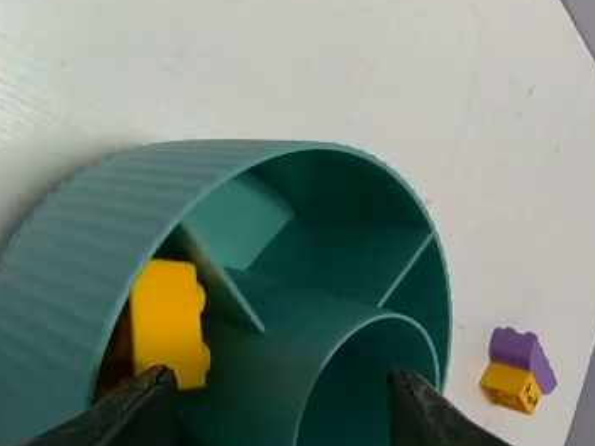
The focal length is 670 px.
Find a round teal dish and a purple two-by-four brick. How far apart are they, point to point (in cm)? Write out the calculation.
Round teal dish: at (312, 246), depth: about 25.8 cm
Purple two-by-four brick: at (512, 348), depth: about 46.5 cm
Gap across the image: about 15.1 cm
Depth gap = 46.5 - 25.8 = 20.7 cm
Straight-line distance = sqrt(gap across the image^2 + depth gap^2) = sqrt(15.1^2 + 20.7^2) = 25.6 cm
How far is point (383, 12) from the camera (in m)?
0.329
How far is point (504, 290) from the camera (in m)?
0.472
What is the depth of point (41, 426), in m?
0.162
